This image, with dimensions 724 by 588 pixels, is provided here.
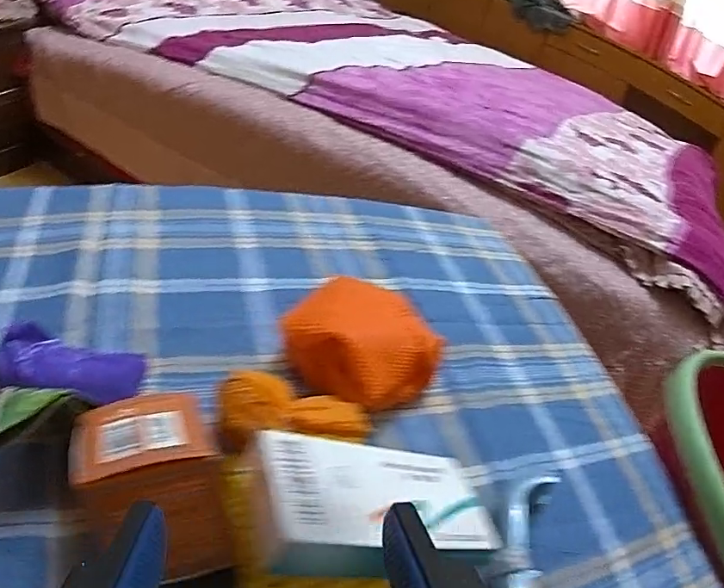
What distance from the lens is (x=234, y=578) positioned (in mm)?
175

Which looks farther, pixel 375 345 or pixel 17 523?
pixel 375 345

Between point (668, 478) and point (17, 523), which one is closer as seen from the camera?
point (17, 523)

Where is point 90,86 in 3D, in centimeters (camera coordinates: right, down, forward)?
(-66.3, -56.3, 116.1)

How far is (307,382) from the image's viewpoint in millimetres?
261

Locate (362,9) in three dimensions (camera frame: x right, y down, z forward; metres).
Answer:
(0.046, -1.325, 2.204)

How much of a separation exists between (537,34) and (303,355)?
10.267 feet

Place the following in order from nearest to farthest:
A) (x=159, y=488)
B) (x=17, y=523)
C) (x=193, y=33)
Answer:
1. (x=159, y=488)
2. (x=17, y=523)
3. (x=193, y=33)

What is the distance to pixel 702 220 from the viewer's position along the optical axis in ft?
2.978

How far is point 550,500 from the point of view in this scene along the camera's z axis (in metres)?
0.248

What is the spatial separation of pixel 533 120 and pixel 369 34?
79.3 cm

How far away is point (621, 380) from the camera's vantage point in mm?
714

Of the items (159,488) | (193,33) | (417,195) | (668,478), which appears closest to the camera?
(159,488)

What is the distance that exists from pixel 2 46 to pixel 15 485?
63.24 inches

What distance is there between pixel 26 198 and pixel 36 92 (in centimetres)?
130.5

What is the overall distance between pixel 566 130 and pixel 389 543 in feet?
4.058

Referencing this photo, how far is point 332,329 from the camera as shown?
24.9 cm

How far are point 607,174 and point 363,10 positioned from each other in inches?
65.97

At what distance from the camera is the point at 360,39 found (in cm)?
152.6

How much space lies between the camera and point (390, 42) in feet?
5.183

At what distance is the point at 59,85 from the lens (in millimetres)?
1228

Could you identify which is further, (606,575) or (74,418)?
(606,575)

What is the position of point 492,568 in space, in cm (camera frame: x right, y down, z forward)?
(5.8, 11.1, 19.4)
